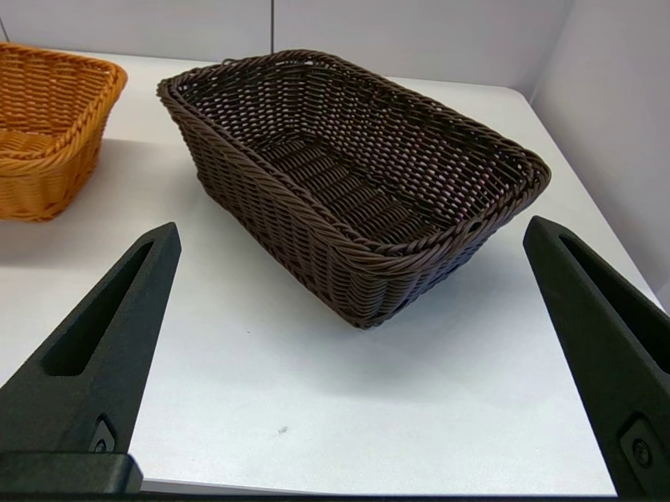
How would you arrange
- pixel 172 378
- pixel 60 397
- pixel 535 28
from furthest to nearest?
1. pixel 535 28
2. pixel 172 378
3. pixel 60 397

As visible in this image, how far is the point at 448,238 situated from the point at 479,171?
0.151m

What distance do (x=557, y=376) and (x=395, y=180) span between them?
24.4 centimetres

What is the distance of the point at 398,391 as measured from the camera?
0.329m

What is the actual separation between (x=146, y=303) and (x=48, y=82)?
0.498 meters

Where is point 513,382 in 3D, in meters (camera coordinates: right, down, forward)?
(0.134, 0.099, 0.345)

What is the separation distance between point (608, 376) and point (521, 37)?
2.507ft

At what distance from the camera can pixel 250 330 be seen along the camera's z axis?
0.355m

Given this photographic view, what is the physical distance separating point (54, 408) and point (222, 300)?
0.313m

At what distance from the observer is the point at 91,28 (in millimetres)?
710

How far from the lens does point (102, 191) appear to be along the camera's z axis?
464 mm

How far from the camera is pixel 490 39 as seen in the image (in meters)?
0.721

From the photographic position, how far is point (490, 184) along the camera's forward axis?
418mm

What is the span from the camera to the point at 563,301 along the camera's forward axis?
10.7 centimetres

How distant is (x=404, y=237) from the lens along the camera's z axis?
437mm

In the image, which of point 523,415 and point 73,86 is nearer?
point 523,415

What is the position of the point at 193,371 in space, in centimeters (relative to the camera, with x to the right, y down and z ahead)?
(-10.3, 8.8, 32.2)

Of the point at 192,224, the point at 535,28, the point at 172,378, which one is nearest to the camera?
the point at 172,378

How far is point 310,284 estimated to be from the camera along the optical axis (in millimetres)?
372

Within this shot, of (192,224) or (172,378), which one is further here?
(192,224)

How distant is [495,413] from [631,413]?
26.4 cm

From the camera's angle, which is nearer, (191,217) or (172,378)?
(172,378)

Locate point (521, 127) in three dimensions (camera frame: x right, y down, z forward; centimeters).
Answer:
(27.7, -18.4, 68.7)
